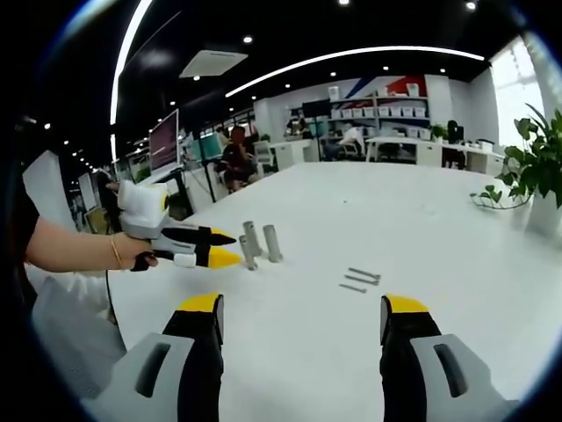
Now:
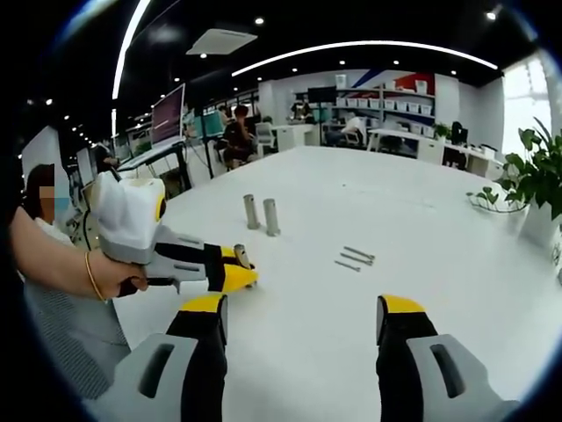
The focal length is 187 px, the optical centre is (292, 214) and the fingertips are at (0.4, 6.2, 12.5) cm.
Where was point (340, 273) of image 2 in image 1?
[345, 296]
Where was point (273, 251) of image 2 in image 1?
[276, 278]
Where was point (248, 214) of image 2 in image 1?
[249, 241]
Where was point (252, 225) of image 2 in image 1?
[254, 252]
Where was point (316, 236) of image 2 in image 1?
[319, 258]
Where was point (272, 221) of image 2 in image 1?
[273, 247]
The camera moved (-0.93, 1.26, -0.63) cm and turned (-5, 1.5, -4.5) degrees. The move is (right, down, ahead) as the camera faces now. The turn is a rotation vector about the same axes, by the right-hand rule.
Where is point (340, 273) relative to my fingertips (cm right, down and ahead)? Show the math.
Match in image 1: (345, 296)
Lens distortion: small
Without the rotation = (345, 296) rotated by (5, -1.5, 4.5) degrees = (332, 280)
Disparity in x = 332 - 340 = -8 px, too small to triangulate
Estimated depth ≈ 24.0 cm
Right of the camera ≈ 6.5 cm
Down from the camera ≈ 7.9 cm
Offset = (right, down, depth) - fingertips = (6.5, 7.9, 24.0) - (0.4, 6.2, 12.5) = (6.1, 1.7, 11.5) cm
Is that point where the fingertips would close? no
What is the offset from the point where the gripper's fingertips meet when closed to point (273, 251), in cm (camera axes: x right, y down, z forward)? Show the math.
Match in image 1: (276, 278)
Lens distortion: small
Without the rotation = (276, 278) rotated by (5, -1.5, 4.5) degrees = (267, 259)
Disparity in y = 259 - 251 = 8 px, too small to triangulate
Estimated depth ≈ 28.8 cm
Right of the camera = (x - centre x) · depth / focal length = (273 - 292) · 28.8 / 187 = -2.9 cm
Down from the camera = (y - centre y) · depth / focal length = (251 - 214) · 28.8 / 187 = 5.7 cm
Offset = (right, down, depth) - fingertips = (-2.9, 5.7, 28.8) - (0.4, 6.2, 12.5) = (-3.3, -0.5, 16.3) cm
Is that point where the fingertips would close? no
